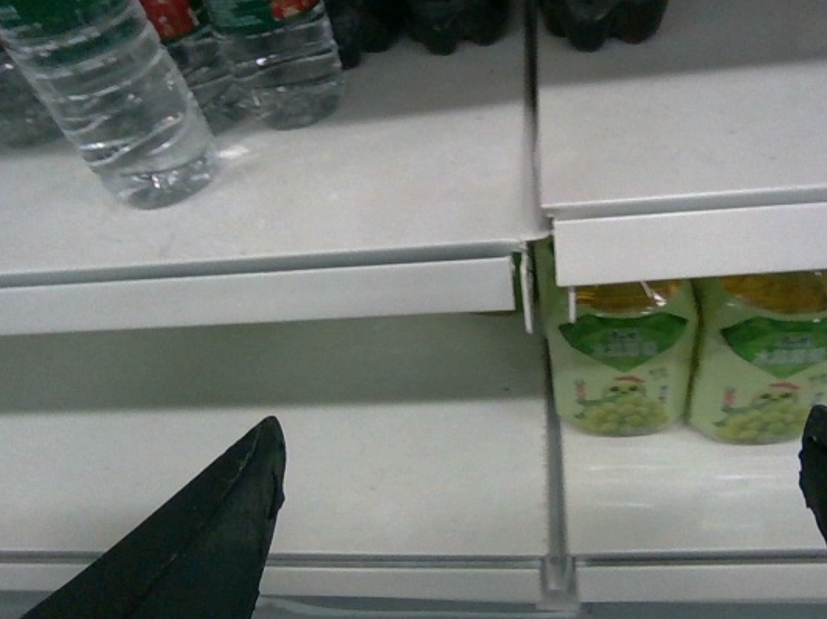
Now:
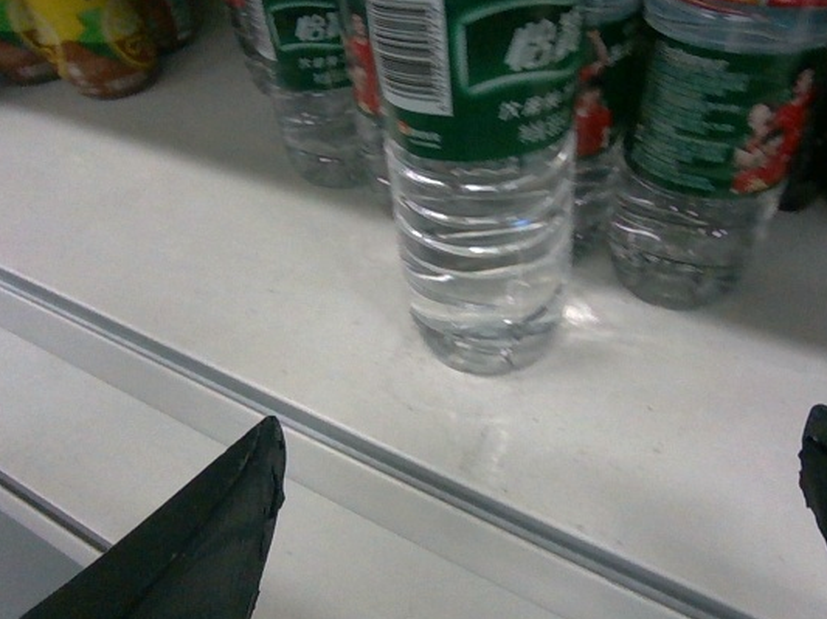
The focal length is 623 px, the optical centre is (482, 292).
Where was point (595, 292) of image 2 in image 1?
[247, 137]
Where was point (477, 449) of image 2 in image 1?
[169, 243]
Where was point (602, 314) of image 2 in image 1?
[253, 146]
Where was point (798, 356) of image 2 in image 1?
[382, 123]
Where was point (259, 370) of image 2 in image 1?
out of view
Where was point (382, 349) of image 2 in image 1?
[93, 219]
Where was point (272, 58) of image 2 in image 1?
out of view
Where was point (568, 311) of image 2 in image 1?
[228, 152]
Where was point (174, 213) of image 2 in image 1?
out of view
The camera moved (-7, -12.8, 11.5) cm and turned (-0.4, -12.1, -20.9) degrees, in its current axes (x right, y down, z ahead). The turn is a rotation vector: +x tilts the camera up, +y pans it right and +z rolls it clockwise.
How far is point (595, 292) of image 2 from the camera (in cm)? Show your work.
In image 1: (247, 137)
Lens distortion: small
Corrected for the turn = (247, 137) rotated by (0.4, 12.1, 20.9) degrees = (452, 92)
Parallax in y = 92 - 292 = -200 px
Pixels from centre = 92 - 292 = -200 px
Depth = (focal length × move down - pixels from centre × move ahead) / parallax = (623 × (-12.8) - (-200) × 11.5) / (-200) = (-7974.4 - (-2300)) / (-200) = -5674.4 / (-200) = 28.4 cm
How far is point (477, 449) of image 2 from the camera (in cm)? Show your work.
In image 1: (169, 243)
Lens distortion: small
Corrected for the turn = (169, 243) rotated by (0.4, 12.1, 20.9) degrees = (352, 164)
Parallax in y = 164 - 449 = -285 px
Pixels from centre = 164 - 292 = -128 px
Depth = (focal length × move down - pixels from centre × move ahead) / parallax = (623 × (-12.8) - (-128) × 11.5) / (-285) = (-7974.4 - (-1472)) / (-285) = -6502.4 / (-285) = 22.8 cm
